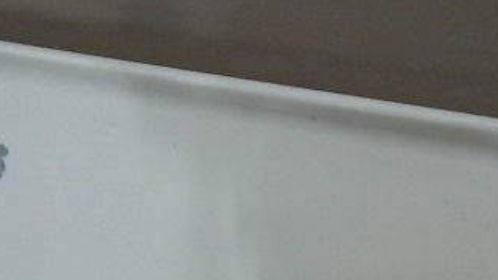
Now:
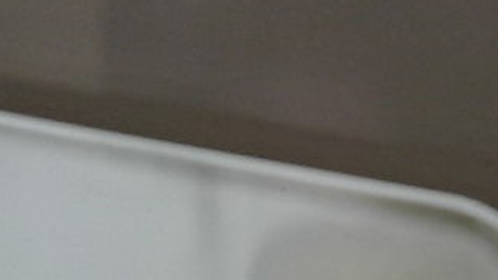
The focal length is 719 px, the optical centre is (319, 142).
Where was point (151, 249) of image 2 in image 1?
[176, 185]
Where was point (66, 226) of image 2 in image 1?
[86, 163]
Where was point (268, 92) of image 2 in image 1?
[297, 16]
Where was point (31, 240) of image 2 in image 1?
[51, 178]
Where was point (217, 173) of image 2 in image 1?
[244, 103]
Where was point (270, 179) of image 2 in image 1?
[299, 108]
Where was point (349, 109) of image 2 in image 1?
[383, 31]
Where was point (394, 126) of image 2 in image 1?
[432, 48]
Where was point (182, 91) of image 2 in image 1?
[207, 17]
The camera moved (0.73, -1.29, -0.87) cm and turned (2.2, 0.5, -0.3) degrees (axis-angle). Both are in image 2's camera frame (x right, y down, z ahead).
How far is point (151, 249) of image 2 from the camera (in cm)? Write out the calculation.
Match in image 1: (176, 185)
Lens distortion: small
Without the rotation = (176, 185) rotated by (-2.2, -0.5, 0.3) degrees = (169, 212)
Shift in y = 212 - 249 = -37 px
Pixels from centre = 212 - 142 = 70 px
Depth = (focal length * move down - pixels from centre * move ahead) / shift = (719 * (-1.29) - 70 * (-0.87)) / (-37) = (-927.51 - (-60.9)) / (-37) = -866.61 / (-37) = 23.4 cm
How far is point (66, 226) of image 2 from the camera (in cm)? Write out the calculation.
Match in image 1: (86, 163)
Lens distortion: small
Without the rotation = (86, 163) rotated by (-2.2, -0.5, 0.3) degrees = (78, 190)
Shift in y = 190 - 226 = -36 px
Pixels from centre = 190 - 142 = 48 px
Depth = (focal length * move down - pixels from centre * move ahead) / shift = (719 * (-1.29) - 48 * (-0.87)) / (-36) = (-927.51 - (-41.76)) / (-36) = -885.75 / (-36) = 24.6 cm
